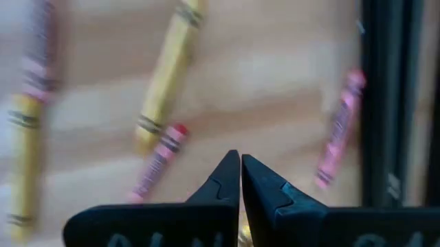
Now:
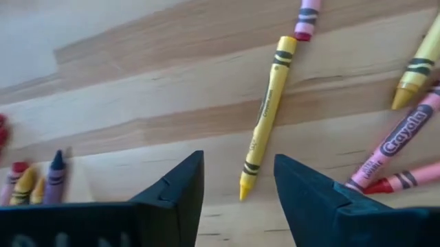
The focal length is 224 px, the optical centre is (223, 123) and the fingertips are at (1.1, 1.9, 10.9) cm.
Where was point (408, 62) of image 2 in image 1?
[139, 116]
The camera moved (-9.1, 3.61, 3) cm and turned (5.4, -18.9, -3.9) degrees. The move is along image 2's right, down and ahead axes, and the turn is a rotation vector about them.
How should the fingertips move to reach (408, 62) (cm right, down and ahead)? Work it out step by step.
Same point in image 1: (139, 116)
Lens distortion: small
Without the rotation = (139, 116) rotated by (-5.4, 18.9, 3.9) degrees = (216, 134)
Parallax in x = 216 − 408 = -192 px
Pixels from centre = 216 − 223 = -7 px
Depth = (focal length × move right − pixels from centre × move ahead) / parallax = (224 × (-9.1) − (-7) × 3) / (-192) = (-2038.4 − (-21)) / (-192) = -2017.4 / (-192) = 10.5 cm
Right of the camera = (x − centre x) × depth / focal length = (408 − 223) × 10.5 / 224 = 8.7 cm
Down from the camera = (y − centre y) × depth / focal length = (62 − 123) × 10.5 / 224 = -2.9 cm
Offset = (right, down, depth) − fingertips = (8.7, -2.9, 10.5) − (1.1, 1.9, 10.9) = (7.6, -4.8, -0.4) cm
Would closing now pinch that exact spot? no
